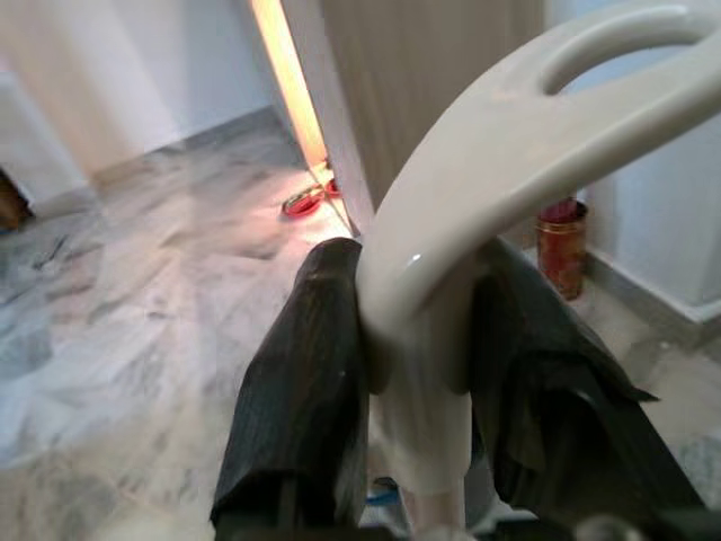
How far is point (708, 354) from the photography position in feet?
2.980

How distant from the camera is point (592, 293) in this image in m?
1.096

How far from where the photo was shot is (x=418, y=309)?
0.065m

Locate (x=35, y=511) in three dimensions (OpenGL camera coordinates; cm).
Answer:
(-73.3, -56.1, -103.6)

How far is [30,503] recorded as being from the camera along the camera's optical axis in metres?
1.056

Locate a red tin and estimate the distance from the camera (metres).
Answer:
(560, 242), 0.990 metres

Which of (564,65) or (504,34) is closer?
(564,65)

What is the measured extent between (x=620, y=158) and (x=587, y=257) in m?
1.149

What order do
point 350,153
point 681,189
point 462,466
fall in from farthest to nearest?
point 350,153 → point 681,189 → point 462,466

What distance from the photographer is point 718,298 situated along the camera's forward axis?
2.879 ft

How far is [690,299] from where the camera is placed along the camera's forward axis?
877 mm

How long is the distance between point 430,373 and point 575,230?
1.006 metres

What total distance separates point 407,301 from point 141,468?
1201 millimetres

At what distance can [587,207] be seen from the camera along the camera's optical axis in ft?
3.216

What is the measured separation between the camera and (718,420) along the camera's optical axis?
81.9 cm

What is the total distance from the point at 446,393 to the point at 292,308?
34 millimetres

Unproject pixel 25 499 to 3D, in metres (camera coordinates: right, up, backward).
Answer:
(-0.781, -0.552, -1.070)

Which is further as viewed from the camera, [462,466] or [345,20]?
[345,20]
